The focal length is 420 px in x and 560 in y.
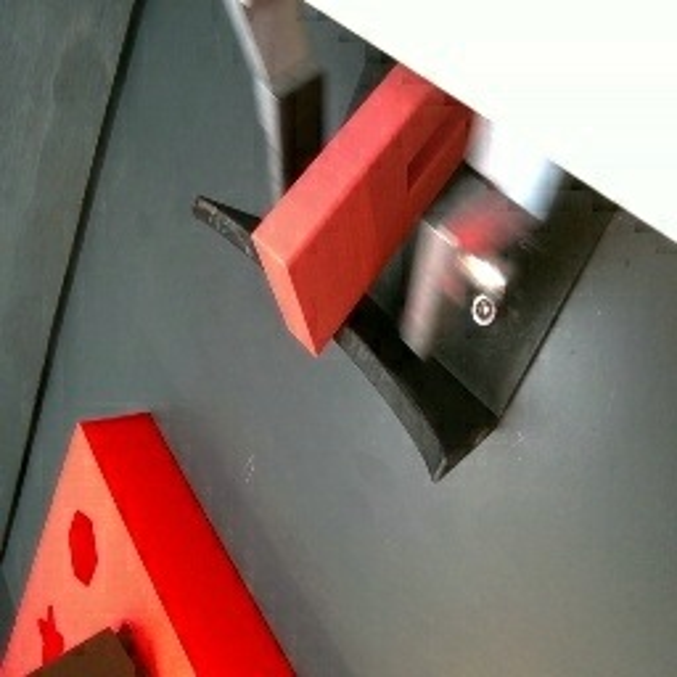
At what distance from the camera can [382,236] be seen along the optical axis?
14.1cm

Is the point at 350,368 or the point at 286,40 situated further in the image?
the point at 350,368

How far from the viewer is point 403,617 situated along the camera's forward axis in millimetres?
196

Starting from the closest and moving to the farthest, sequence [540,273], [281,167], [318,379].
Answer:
[281,167]
[540,273]
[318,379]

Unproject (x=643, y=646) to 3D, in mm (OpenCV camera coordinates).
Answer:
(112, 82, 147)

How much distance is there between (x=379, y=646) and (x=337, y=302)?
0.462 feet

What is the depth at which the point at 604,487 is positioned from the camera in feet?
0.502

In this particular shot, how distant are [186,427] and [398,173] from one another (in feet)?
0.684

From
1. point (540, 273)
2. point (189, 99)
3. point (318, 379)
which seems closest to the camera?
point (540, 273)

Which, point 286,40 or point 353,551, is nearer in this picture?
point 286,40

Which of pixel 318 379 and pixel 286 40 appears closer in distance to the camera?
pixel 286 40

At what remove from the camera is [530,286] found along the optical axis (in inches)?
6.31

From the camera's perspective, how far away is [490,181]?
167 mm

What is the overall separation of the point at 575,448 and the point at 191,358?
0.733 ft

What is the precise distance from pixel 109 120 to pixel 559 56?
357mm

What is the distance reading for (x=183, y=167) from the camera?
0.283 meters

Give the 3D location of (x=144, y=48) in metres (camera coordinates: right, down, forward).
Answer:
(-0.140, -0.165, 0.307)

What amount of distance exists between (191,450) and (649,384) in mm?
249

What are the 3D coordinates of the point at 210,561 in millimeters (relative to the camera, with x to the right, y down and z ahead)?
(-73, 100, 248)

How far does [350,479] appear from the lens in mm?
212

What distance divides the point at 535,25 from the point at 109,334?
1.117ft

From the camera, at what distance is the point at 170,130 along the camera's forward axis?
0.953 feet

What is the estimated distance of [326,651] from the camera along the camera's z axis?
0.219 metres
